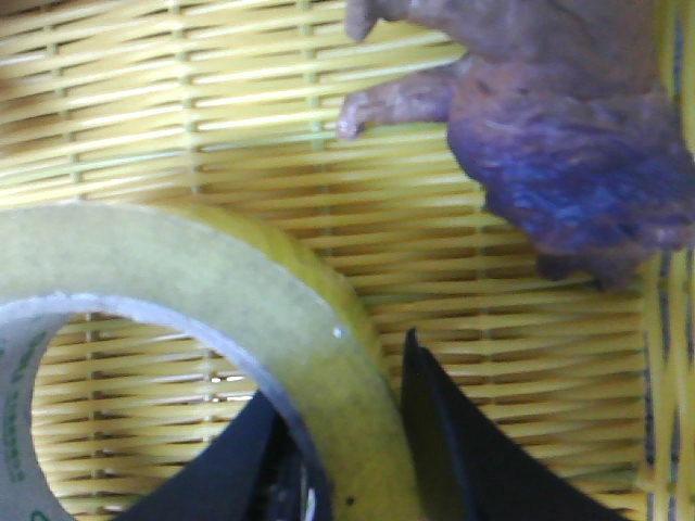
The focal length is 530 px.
What is the depth value of the spot at column 62, row 122 (centimetres)? -> 13.9 centimetres
What distance separates the spot at column 226, row 236 from the camera (centimetres)? -> 8.4 centimetres
From the camera, how far is the spot at column 206, row 223 (centimetres)? -> 8.7 centimetres
What's the camera's distance to the spot at column 447, row 291 (centimetres)? -> 13.1 centimetres
Say the depth of the spot at column 504, row 290. [centimetres] -> 12.9 centimetres
Work out how far the spot at column 62, row 220 is from the camera's viewpoint. [centimetres] -> 8.3 centimetres
From the camera's point of view, is the spot at column 507, row 52 more than 14 centimetres away? -> nope
